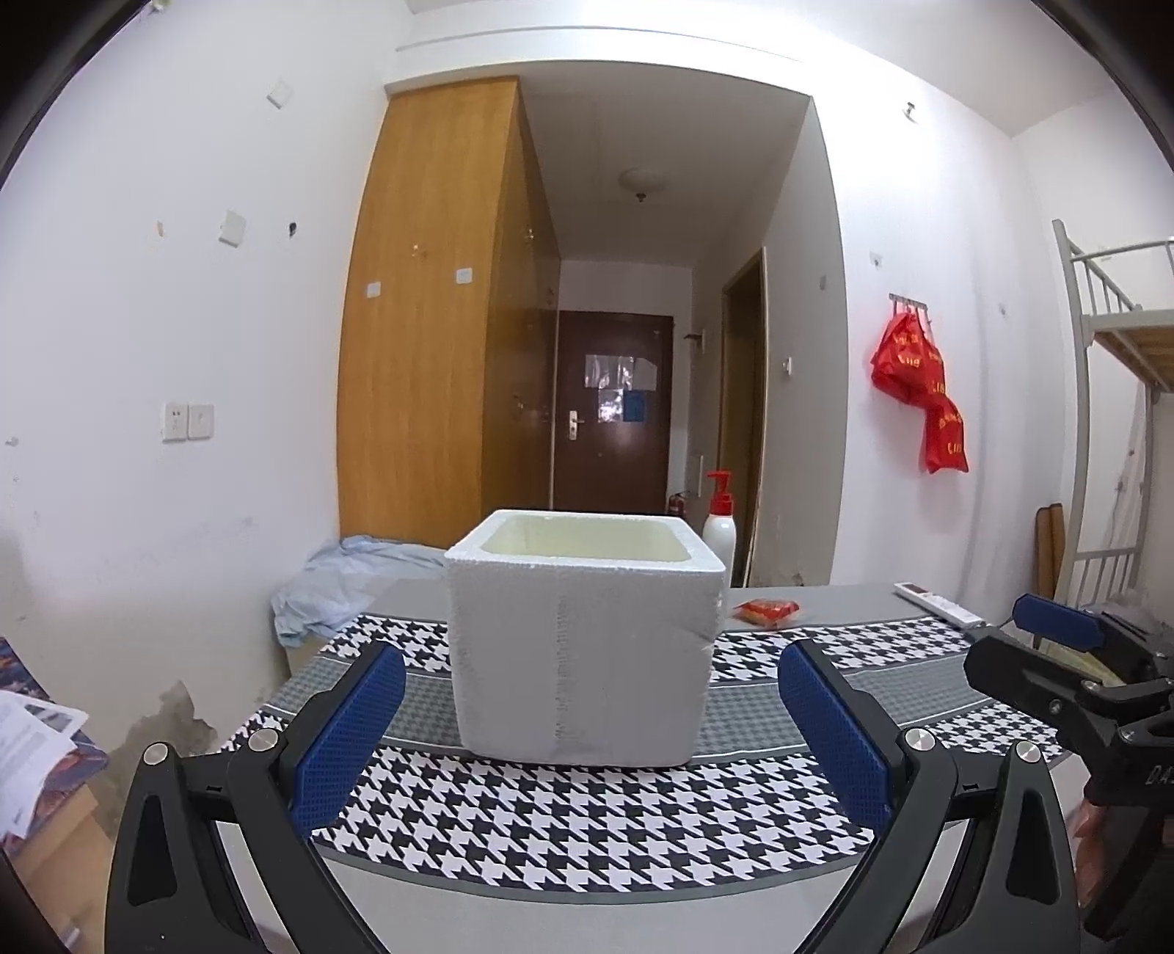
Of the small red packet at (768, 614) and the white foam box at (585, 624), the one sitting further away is the small red packet.
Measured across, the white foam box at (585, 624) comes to 17cm.
